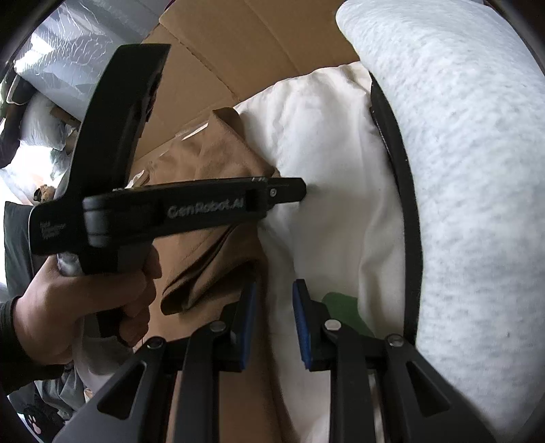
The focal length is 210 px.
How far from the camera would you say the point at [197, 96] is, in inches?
12.1in
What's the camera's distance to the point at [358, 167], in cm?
13.8cm
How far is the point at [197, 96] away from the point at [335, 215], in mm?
343mm
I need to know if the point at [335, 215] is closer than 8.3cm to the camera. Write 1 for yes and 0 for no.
0
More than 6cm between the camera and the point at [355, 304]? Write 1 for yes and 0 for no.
1
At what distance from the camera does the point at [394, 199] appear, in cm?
10.7cm
